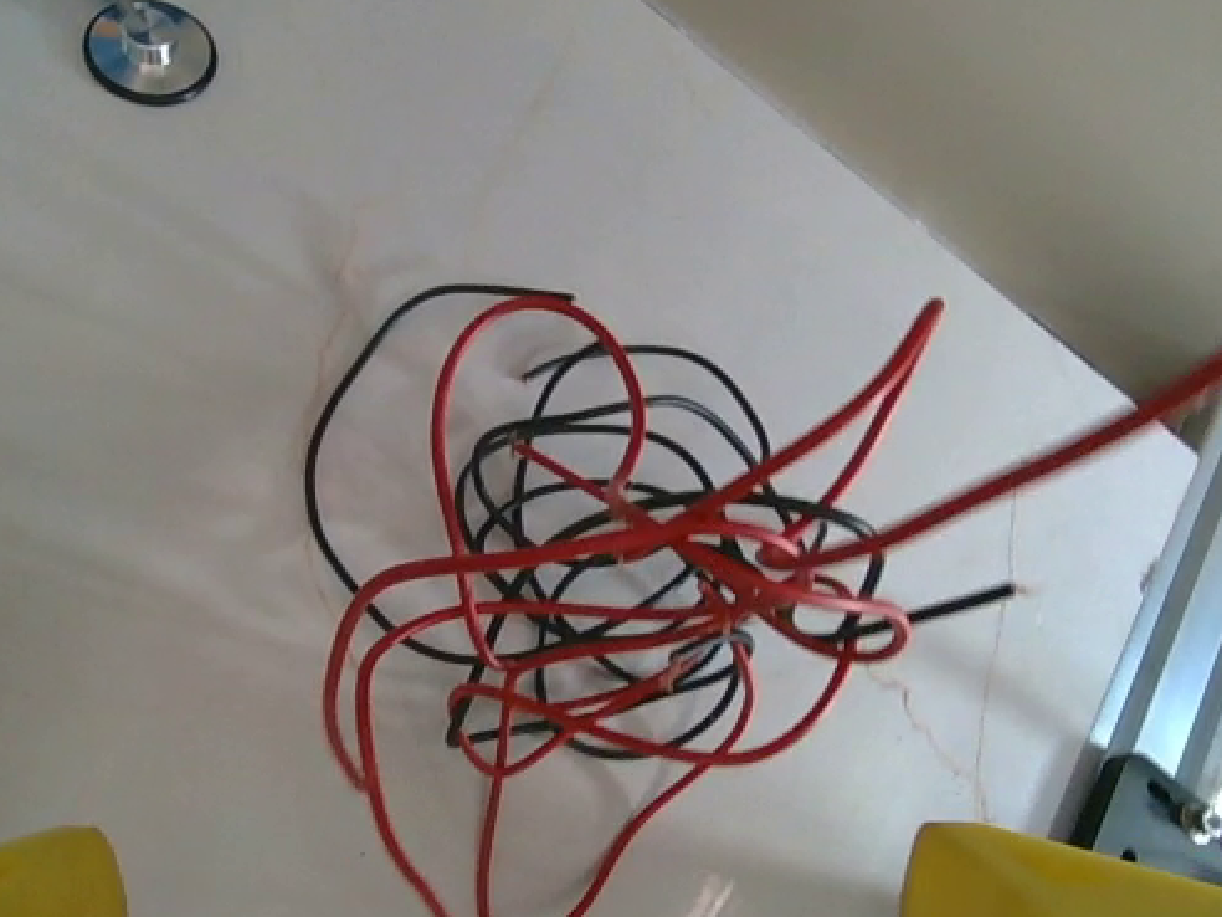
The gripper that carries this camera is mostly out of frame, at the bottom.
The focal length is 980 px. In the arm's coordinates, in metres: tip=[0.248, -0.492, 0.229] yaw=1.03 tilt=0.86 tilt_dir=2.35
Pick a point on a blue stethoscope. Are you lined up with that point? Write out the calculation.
Blue stethoscope: at (150, 53)
Spot straight below the gripper: (310, 894)
Error right in the image ≈ -0.077 m
Error up in the image ≈ 0.277 m
Image right, in the arm's axes = (cos(yaw), sin(yaw)) = (cos(1.03), sin(1.03)) = (0.515, 0.857)
Image up, in the arm's axes = (-sin(yaw), cos(yaw)) = (-0.857, 0.515)
Move = error right · image right + error up · image up = -0.077 · (0.515, 0.857) + 0.277 · (-0.857, 0.515) = (-0.277, 0.077) m
New position = tip + move = (0.248, -0.492) + (-0.277, 0.077) = (-0.029, -0.415) m
Length of the move = √((-0.277)² + 0.077²) = 0.288 m
Lined up (within 0.02 m)? 0.288 ≥ 0.02, so no
